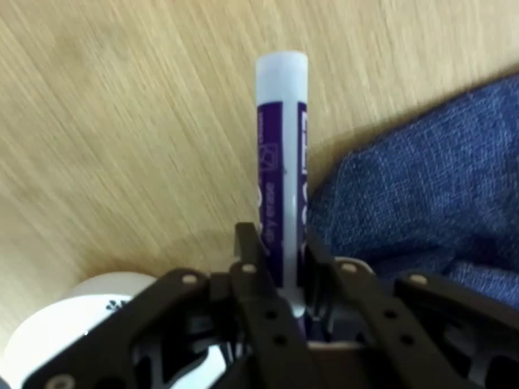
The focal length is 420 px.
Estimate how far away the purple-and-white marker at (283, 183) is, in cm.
14.0
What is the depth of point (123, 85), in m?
0.239
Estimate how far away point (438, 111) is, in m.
0.237
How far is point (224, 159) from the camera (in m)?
0.261
